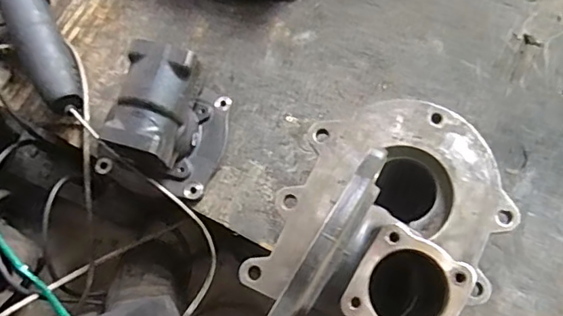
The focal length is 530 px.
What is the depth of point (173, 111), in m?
0.556
